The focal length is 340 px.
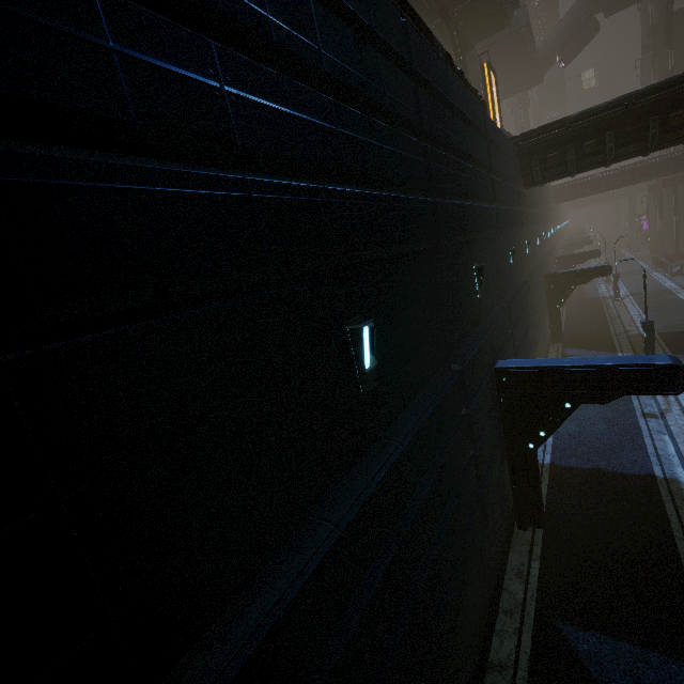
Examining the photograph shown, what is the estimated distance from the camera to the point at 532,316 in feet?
54.9

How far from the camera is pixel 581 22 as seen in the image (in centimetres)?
3769

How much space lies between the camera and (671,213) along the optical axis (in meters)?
41.9

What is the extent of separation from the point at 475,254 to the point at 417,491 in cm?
652

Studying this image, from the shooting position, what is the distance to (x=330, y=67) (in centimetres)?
364

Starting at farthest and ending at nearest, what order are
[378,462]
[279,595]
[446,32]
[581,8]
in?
[581,8]
[446,32]
[378,462]
[279,595]

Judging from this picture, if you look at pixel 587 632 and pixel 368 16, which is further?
pixel 587 632

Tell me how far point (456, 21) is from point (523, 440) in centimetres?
2866

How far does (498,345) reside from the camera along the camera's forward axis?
31.5 feet

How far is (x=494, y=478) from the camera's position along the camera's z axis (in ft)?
26.8

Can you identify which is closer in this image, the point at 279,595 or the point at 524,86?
the point at 279,595

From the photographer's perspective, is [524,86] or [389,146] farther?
[524,86]

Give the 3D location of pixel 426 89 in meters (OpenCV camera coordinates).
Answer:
(1.59, -4.72, 6.39)

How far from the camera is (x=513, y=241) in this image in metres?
14.6

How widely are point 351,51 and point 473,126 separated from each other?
668 centimetres

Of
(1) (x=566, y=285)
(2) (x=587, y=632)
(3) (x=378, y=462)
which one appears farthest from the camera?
(1) (x=566, y=285)

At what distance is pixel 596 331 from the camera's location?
80.3 feet

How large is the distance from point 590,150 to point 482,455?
1470 centimetres

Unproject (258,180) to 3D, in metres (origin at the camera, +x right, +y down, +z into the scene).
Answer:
(-0.66, -1.27, 2.69)

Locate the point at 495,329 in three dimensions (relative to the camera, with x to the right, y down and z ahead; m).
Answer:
(4.21, -0.34, 9.40)

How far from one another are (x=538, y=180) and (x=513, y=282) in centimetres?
608

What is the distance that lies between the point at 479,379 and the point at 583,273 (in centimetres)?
1954

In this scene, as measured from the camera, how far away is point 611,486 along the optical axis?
34.6ft
